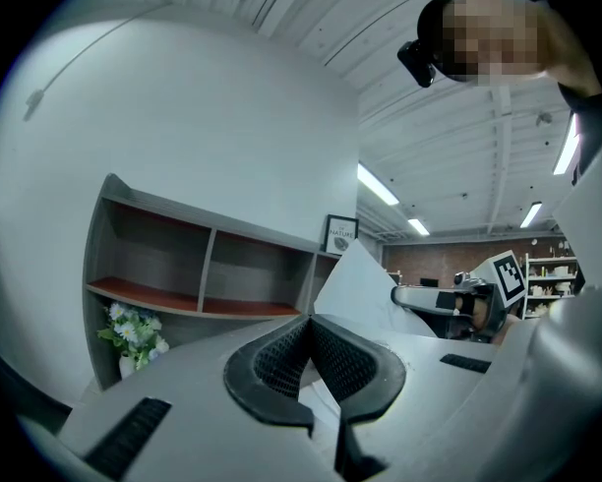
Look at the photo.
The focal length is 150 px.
closest to cam between point [409, 139] and point [320, 169]? Format: JSON Answer: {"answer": "point [320, 169]"}
distance camera point [305, 112]
(Unit: millimeters) Format: JSON Answer: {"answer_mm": 668}
what depth is point [293, 200] at
(Unit: millimeters) Format: JSON Answer: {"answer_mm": 605}
Which has the larger depth value, point [264, 311] or point [415, 276]? Format: JSON Answer: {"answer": "point [415, 276]"}
Depth estimate for point [223, 181], please. (Unit: millimeters) Format: JSON Answer: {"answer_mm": 458}
Length of the straight line joining point [264, 311] and point [305, 112] (millimeters)? Format: JSON Answer: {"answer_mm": 964}
Please compute the straight-line distance between point [415, 276] and point [320, 169]. (Unit: millimeters) Format: JSON Answer: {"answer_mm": 5432}
